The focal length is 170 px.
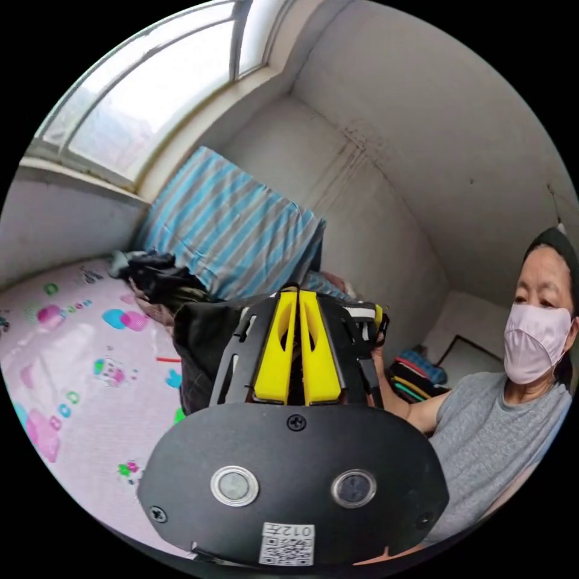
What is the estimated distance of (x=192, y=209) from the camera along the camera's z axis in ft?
3.603

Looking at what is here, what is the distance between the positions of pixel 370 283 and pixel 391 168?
2101 mm

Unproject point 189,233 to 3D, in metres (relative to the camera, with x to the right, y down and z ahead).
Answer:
(-0.792, -0.467, 1.133)

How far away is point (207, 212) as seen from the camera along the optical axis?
3.714 ft

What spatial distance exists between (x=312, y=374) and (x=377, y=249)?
3.186 meters

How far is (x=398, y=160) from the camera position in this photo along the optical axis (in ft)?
6.197

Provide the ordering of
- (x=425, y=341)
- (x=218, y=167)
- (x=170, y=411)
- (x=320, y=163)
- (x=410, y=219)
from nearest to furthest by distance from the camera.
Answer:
(x=170, y=411) < (x=218, y=167) < (x=320, y=163) < (x=410, y=219) < (x=425, y=341)

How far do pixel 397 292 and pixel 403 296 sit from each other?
25.5 cm

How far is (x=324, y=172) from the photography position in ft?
6.813

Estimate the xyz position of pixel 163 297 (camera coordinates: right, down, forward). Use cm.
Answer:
(-71.8, 1.8, 80.0)

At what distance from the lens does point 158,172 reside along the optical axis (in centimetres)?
96.0

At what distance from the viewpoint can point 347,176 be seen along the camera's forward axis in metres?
2.216

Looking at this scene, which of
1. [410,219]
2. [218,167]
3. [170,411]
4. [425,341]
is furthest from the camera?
[425,341]

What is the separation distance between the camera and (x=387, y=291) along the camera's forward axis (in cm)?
303.7

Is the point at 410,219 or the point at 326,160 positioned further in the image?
the point at 410,219

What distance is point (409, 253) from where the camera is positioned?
3.059m

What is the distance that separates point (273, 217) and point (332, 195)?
4.804 ft

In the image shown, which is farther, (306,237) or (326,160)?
(326,160)

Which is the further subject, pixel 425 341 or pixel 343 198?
pixel 425 341

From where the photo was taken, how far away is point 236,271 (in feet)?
4.141

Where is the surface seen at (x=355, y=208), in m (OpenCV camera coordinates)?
(1.030, -1.356, 2.407)

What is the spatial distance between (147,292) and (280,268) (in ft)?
3.159

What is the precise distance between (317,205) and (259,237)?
1361 millimetres
